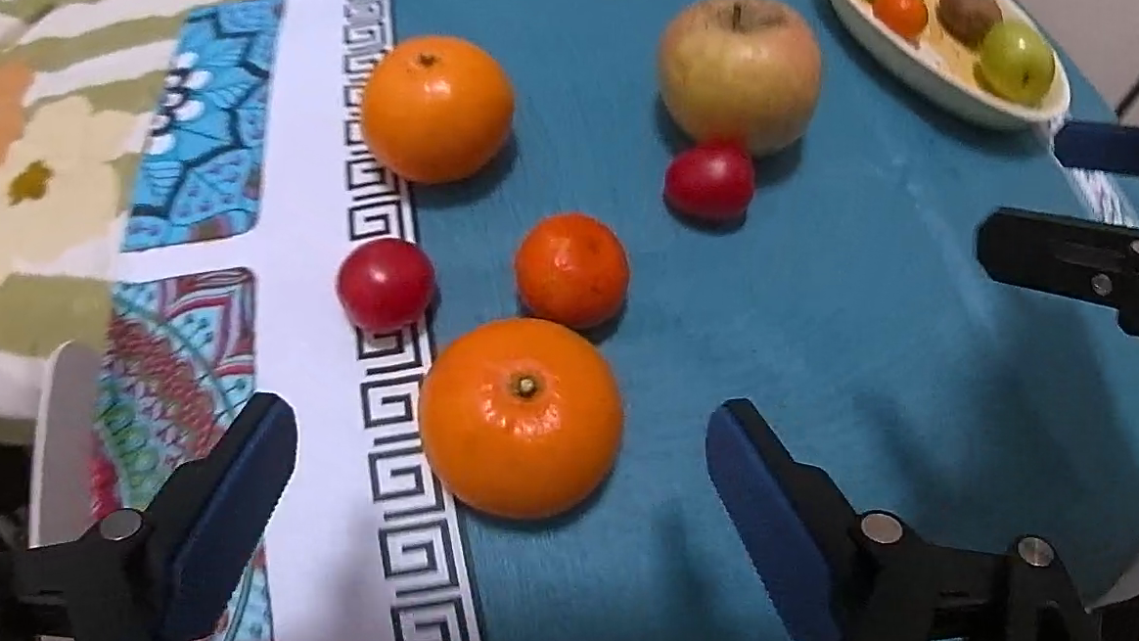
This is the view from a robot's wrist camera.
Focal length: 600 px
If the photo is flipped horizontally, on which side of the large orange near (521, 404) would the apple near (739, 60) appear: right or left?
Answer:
Left
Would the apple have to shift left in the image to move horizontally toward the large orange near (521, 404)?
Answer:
Yes
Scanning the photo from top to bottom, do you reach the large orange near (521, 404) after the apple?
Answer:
Yes
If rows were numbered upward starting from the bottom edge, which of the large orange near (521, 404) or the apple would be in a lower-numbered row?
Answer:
The large orange
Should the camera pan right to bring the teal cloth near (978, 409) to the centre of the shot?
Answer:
Yes
